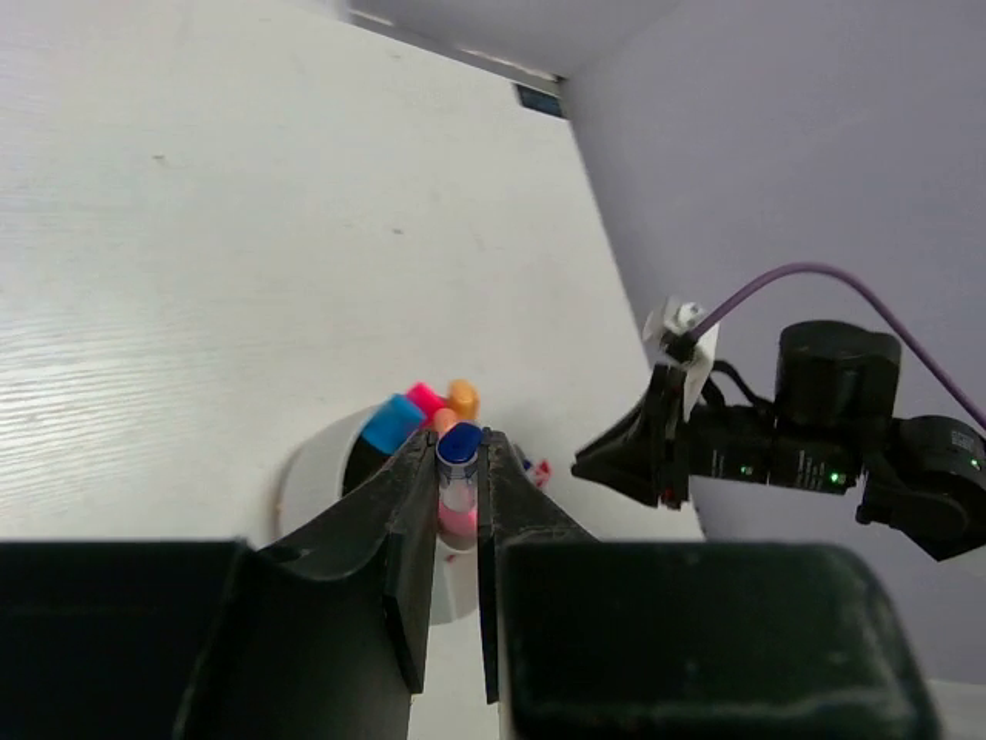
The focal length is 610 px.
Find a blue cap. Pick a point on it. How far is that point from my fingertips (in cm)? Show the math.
Where the fingertips would meet: pixel (459, 443), depth ≈ 14.9 cm
Blue cap: pixel (398, 417), depth ≈ 36.5 cm
Ahead = object depth - fingertip depth = 36.5 - 14.9 = 21.6 cm
Right of the fingertips ≈ -4.5 cm
Down from the fingertips ≈ 0.8 cm
Distance = √(ahead² + right² + down²) = √(21.6² + (-4.5)² + 0.8²) = 22.1 cm
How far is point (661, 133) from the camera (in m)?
0.84
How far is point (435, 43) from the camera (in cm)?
69.9
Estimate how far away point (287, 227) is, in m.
0.48
